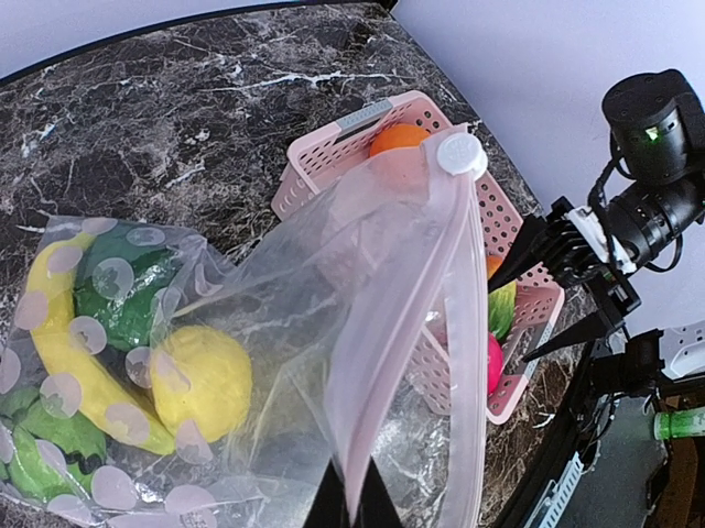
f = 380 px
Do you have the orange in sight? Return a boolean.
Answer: True
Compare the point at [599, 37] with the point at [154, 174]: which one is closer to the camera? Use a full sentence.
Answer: Weighing the point at [599, 37] against the point at [154, 174] for camera distance, the nearer is the point at [154, 174].
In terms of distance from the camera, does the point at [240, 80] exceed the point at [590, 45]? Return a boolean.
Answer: False
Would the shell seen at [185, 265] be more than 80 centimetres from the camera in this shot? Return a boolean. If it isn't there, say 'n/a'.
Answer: n/a
